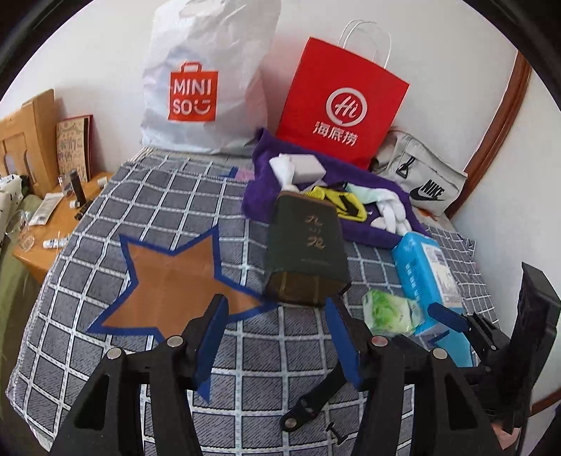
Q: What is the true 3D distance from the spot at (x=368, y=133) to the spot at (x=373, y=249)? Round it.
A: 26 cm
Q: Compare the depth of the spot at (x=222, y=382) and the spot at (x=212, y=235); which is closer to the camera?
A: the spot at (x=222, y=382)
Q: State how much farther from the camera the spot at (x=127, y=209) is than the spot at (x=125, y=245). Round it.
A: 4 cm
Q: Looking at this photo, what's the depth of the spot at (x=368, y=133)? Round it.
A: 42 cm
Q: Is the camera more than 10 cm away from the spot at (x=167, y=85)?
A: yes
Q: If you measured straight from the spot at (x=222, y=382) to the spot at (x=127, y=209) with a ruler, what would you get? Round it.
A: 25 cm
